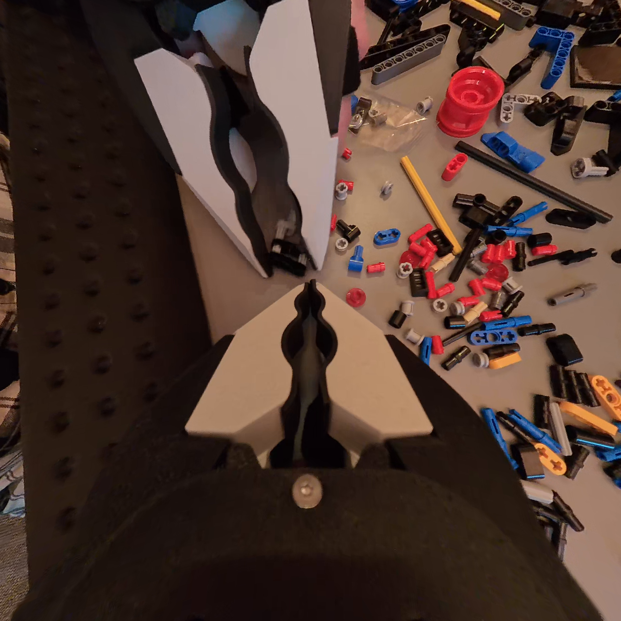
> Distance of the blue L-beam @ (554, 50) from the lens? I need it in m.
About 0.174 metres
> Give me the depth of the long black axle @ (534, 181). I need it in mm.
About 154 millimetres
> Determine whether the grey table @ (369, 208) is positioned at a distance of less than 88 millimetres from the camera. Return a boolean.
False
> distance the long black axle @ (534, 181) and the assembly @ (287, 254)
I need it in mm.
About 153 millimetres
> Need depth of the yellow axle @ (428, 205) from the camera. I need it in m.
About 0.158 metres
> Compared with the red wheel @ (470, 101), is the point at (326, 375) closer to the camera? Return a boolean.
True
